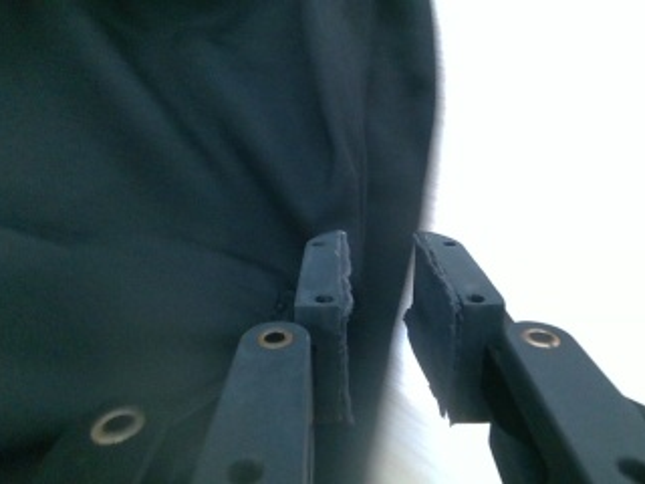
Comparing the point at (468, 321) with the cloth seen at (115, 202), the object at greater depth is the cloth seen at (115, 202).
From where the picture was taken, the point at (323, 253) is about 9.7 centimetres away.
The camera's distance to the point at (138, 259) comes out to 15.8 centimetres.
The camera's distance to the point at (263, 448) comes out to 4.9 centimetres.
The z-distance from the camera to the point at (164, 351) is 14.0 centimetres.
